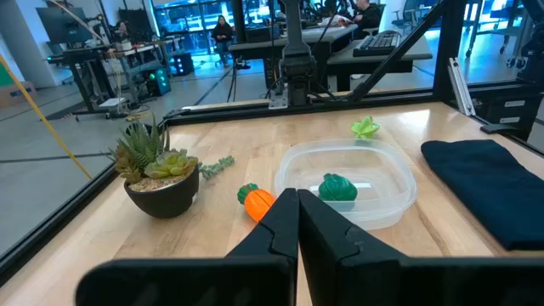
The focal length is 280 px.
> Suppose a light puff of air blows the green pepper at (337,188) slightly toward the camera's right. Do the green pepper at (337,188) and the spiky potted plant end up closer together or further apart? Format: JSON
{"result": "further apart"}
> In image coordinates where x increases rightward, what sign, negative or positive, does the horizontal displacement from the green pepper at (337,188) to the spiky potted plant have? Format: JSON
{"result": "negative"}
